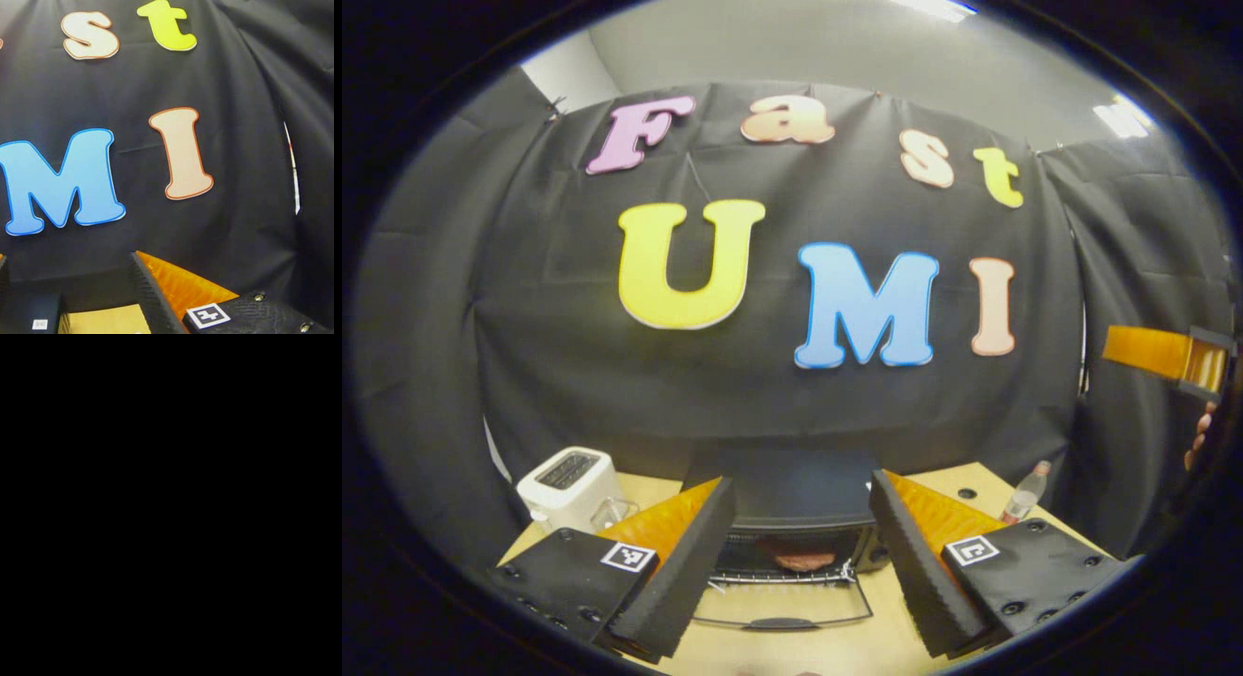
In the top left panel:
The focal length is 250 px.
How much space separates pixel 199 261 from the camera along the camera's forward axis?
752mm

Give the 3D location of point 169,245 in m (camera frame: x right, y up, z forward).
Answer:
(0.023, -0.265, 0.715)

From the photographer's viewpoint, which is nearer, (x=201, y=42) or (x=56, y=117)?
(x=56, y=117)

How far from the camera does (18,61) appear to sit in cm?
57.7

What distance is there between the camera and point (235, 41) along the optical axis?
0.826 m

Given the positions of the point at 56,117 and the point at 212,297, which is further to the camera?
the point at 56,117

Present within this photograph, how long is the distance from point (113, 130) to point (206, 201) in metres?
0.382

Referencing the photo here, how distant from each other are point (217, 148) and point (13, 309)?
76.7 centimetres

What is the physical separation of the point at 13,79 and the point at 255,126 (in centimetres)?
80.9

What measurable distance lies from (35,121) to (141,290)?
2.055ft

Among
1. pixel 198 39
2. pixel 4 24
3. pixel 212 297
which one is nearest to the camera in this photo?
pixel 212 297

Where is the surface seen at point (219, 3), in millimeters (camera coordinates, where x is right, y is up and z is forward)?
(339, 774, 839)

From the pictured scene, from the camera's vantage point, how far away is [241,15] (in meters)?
0.787

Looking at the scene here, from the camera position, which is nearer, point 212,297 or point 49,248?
point 212,297

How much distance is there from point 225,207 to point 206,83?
46.9 centimetres

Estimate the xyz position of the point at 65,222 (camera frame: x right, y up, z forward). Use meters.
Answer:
(-0.270, -0.178, 0.611)

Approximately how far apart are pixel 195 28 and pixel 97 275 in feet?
3.436

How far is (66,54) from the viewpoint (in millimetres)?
642

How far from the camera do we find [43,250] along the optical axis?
0.582 m

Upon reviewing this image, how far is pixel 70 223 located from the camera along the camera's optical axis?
61.6 cm

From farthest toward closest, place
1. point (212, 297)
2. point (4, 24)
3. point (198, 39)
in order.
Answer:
point (198, 39) → point (4, 24) → point (212, 297)

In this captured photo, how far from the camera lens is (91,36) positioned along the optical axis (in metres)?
0.671

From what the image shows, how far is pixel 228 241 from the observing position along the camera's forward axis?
0.791m
